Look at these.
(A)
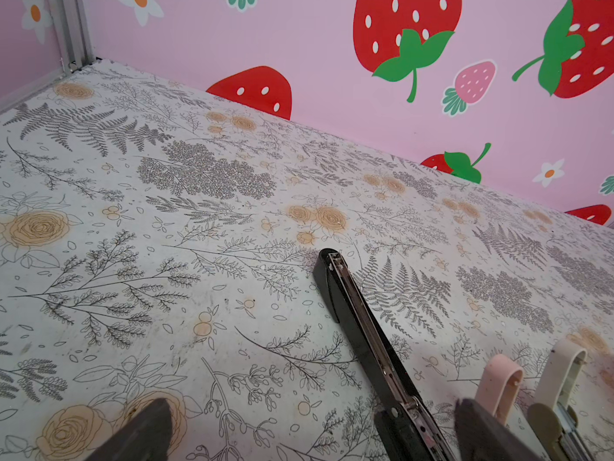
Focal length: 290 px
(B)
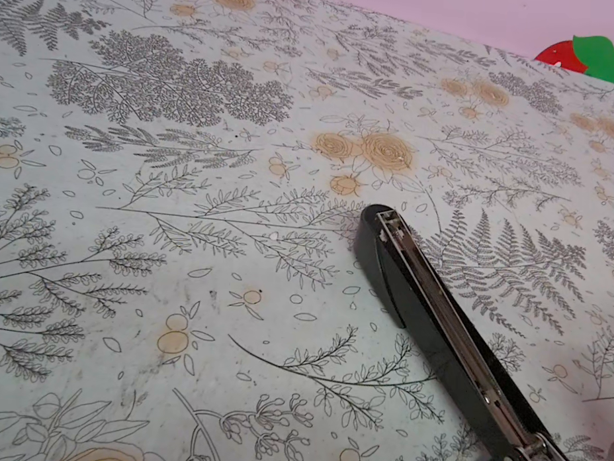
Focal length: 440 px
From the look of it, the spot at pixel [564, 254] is 29.7cm from the camera.
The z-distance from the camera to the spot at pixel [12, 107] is 30.1cm.
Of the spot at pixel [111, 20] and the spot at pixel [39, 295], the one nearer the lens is the spot at pixel [39, 295].
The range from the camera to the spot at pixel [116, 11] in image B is 39.5cm.
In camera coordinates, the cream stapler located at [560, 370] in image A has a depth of 23.0cm.
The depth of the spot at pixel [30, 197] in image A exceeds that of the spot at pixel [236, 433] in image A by 8.2cm.
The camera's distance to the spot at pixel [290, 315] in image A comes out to 25.4cm.
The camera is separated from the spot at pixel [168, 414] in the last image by 19.3cm.
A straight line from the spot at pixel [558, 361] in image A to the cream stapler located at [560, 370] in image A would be 0.7cm long.
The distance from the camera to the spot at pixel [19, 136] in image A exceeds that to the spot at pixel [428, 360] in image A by 5.2cm.
